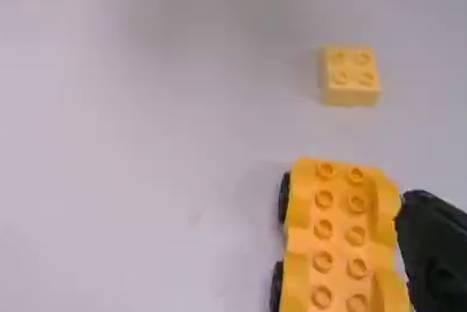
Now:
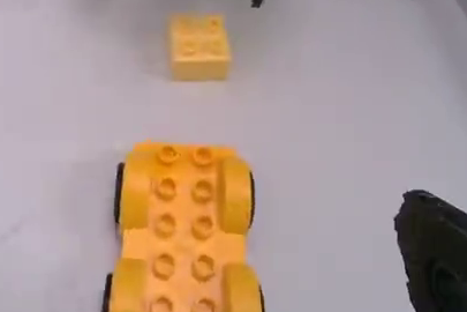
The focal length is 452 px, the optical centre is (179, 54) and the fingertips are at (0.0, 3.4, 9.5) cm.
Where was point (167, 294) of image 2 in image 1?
[327, 285]
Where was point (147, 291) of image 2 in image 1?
[309, 280]
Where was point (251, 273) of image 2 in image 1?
[400, 280]
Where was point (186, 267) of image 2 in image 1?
[342, 266]
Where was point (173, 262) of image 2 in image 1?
[331, 260]
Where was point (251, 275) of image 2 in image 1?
[400, 282]
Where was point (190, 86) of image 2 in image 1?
[343, 111]
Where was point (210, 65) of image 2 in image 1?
[361, 93]
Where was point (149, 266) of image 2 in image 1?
[311, 260]
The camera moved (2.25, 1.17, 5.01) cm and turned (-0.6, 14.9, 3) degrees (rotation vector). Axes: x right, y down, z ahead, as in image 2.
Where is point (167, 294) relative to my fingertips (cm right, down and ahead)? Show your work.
Same point in image 1: (327, 285)
Lens distortion: small
Corrected for the turn = (327, 285) rotated by (0.6, -14.9, -3) degrees = (215, 263)
Disparity in x = 215 − 167 = 48 px
Pixels from centre = 215 − 179 = 36 px
Depth = (focal length × move right − pixels from centre × move ahead) ÷ disparity = (452 × 2.25 − 36 × 5.01) ÷ 48 = (1017 − 180.36) ÷ 48 = 836.64 ÷ 48 = 17.4 cm
Right of the camera = (x − centre x) × depth ÷ focal length = (167 − 179) × 17.4 ÷ 452 = -0.5 cm
Down from the camera = (y − centre y) × depth ÷ focal length = (294 − 54) × 17.4 ÷ 452 = 9.2 cm
From the fingertips = (right, down, depth) − fingertips = (-0.5, 9.2, 17.4) − (0.0, 3.4, 9.5) = (-0.5, 5.8, 7.9) cm
If I closed now, would that point be between the fingertips? no
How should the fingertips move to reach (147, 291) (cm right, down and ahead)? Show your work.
Same point in image 1: (309, 280)
Lens distortion: small
Corrected for the turn = (309, 280) rotated by (0.6, -14.9, -3) degrees = (199, 261)
Disparity in x = 199 − 147 = 52 px
Pixels from centre = 199 − 179 = 20 px
Depth = (focal length × move right − pixels from centre × move ahead) ÷ disparity = (452 × 2.25 − 20 × 5.01) ÷ 52 = (1017 − 100.2) ÷ 52 = 916.8 ÷ 52 = 17.6 cm
Right of the camera = (x − centre x) × depth ÷ focal length = (147 − 179) × 17.6 ÷ 452 = -1.2 cm
Down from the camera = (y − centre y) × depth ÷ focal length = (291 − 54) × 17.6 ÷ 452 = 9.2 cm
From the fingertips = (right, down, depth) − fingertips = (-1.2, 9.2, 17.6) − (0.0, 3.4, 9.5) = (-1.2, 5.8, 8.1) cm
If I closed now, would that point be between the fingertips? no
